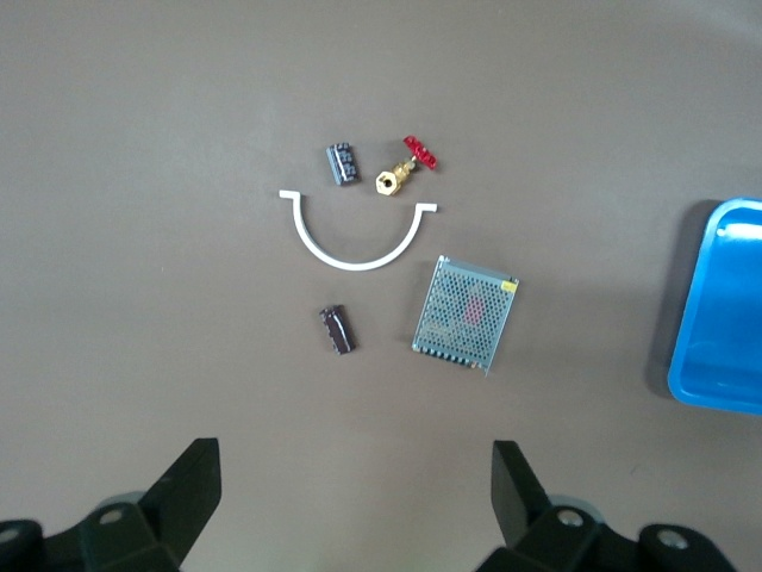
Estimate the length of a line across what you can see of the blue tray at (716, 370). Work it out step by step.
True span ≈ 25.1 cm
Edges: (714, 210), (714, 408)
Span in pixels = 408 - 210 = 198 px
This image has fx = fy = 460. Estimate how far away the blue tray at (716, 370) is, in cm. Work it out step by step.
Depth = focal length × true span / span in pixels = 460 × 25.1 / 198 = 58.3 cm
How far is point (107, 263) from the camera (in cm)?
62.5
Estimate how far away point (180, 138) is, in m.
0.595
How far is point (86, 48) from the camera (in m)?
0.582
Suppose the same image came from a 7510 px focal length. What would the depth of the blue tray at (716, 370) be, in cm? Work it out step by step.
Depth = focal length × true span / span in pixels = 7510 × 25.1 / 198 = 952.0 cm
